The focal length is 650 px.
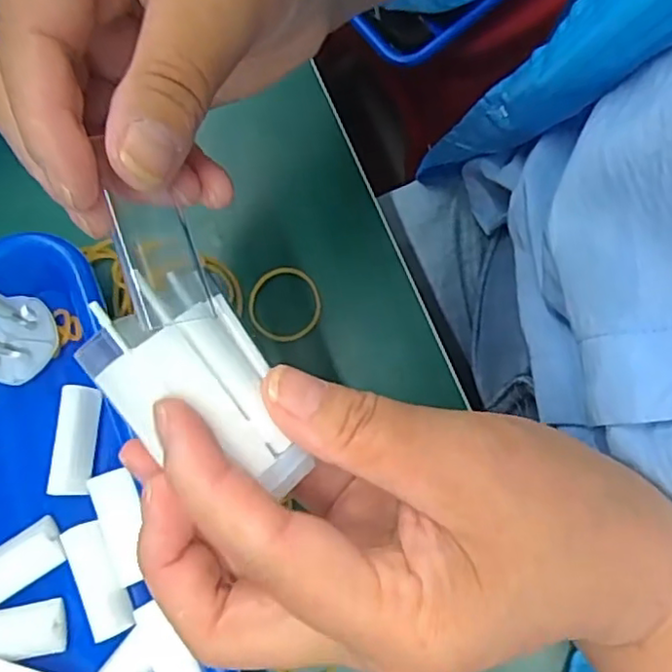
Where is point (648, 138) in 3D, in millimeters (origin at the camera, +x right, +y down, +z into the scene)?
(101, -64, 211)

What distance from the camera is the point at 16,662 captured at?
0.847ft

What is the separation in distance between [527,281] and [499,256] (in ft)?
0.24

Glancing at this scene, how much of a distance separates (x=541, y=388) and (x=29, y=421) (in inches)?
8.90

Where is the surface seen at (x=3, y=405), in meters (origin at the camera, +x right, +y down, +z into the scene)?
(-0.147, 0.031, 0.286)

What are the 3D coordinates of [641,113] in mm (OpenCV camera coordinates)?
(102, -75, 218)

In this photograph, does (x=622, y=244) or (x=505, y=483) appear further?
(x=622, y=244)

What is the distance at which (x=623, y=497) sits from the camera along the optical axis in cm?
16.8

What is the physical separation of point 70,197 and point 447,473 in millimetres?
114

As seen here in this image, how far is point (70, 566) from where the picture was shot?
26.7 cm

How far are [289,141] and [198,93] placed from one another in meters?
0.16

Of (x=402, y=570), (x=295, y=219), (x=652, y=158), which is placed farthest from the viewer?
(x=295, y=219)

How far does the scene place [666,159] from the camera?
0.20m

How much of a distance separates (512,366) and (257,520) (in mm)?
225

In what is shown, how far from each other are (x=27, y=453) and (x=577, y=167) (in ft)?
0.83

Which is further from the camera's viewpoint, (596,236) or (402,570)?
(596,236)

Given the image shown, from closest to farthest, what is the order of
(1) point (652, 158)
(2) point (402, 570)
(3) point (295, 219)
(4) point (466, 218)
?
(2) point (402, 570) < (1) point (652, 158) < (3) point (295, 219) < (4) point (466, 218)

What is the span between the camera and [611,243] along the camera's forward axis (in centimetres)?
23.1

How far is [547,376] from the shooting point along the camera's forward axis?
11.42 inches

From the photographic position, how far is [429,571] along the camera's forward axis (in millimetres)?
150

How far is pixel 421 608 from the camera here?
0.14m

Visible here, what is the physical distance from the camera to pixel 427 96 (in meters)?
0.70
